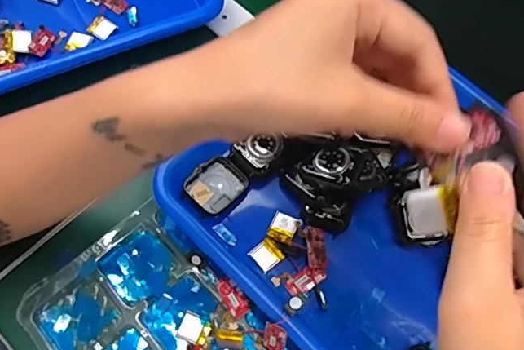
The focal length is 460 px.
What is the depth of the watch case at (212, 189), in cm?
33.7
